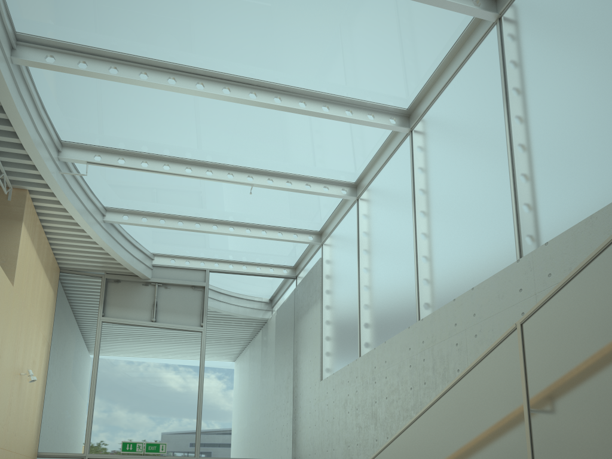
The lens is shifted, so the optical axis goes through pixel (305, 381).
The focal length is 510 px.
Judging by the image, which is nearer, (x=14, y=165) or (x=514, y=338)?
(x=514, y=338)

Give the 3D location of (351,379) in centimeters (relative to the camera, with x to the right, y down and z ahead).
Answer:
(69, -3, 766)

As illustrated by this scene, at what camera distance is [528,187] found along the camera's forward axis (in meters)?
4.32

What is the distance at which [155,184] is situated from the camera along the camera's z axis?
785cm

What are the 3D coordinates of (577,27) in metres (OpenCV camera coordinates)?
(2.10, -2.73, 3.92)

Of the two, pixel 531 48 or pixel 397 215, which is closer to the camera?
pixel 531 48

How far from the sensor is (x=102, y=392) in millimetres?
9549

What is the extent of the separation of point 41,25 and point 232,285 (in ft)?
19.9

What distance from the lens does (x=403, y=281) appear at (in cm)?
636

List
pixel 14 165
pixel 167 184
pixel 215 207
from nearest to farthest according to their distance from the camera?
pixel 14 165 → pixel 167 184 → pixel 215 207

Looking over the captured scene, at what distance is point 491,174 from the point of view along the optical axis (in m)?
4.81

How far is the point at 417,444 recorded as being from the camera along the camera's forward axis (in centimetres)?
267

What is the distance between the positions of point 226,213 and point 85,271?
126 inches

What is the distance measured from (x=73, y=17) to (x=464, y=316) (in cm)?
478

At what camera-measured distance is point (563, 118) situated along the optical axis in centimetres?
398

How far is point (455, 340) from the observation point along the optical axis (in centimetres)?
512

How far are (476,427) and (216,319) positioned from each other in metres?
8.83

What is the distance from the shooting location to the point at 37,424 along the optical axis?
348 inches

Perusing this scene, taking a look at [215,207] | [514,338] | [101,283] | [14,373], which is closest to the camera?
[514,338]

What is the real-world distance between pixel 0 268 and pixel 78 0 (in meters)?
2.99

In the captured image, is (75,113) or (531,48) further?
(75,113)

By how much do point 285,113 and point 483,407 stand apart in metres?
5.56

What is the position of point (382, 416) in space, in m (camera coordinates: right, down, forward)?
(0.99, 0.46, 6.56)
